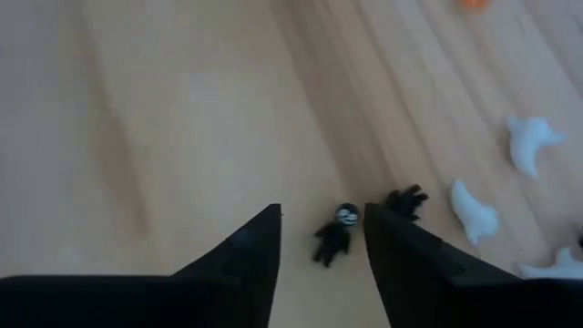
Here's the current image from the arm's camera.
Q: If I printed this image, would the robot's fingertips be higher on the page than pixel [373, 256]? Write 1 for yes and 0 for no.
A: 1.
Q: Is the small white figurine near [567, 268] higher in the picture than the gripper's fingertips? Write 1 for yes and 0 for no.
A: 0.
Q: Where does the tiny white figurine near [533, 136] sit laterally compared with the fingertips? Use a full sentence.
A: The TCP must translate sideways to align with the tiny white figurine near [533, 136], by 4.6 inches to the right.
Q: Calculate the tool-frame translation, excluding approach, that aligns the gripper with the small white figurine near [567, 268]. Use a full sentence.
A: To line the gripper up with the small white figurine near [567, 268] in its own frame, it should move 5.0 inches to the right and 1.8 inches down.
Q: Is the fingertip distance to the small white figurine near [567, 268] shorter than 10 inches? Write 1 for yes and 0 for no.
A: 1
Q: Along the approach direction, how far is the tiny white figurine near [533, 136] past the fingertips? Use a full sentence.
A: The remaining forward travel before the fingers are even with the tiny white figurine near [533, 136] is 2.2 inches.
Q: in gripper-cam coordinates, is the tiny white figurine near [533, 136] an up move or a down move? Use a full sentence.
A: For the fingers to point right at the tiny white figurine near [533, 136], the wrist-cam view says move up.
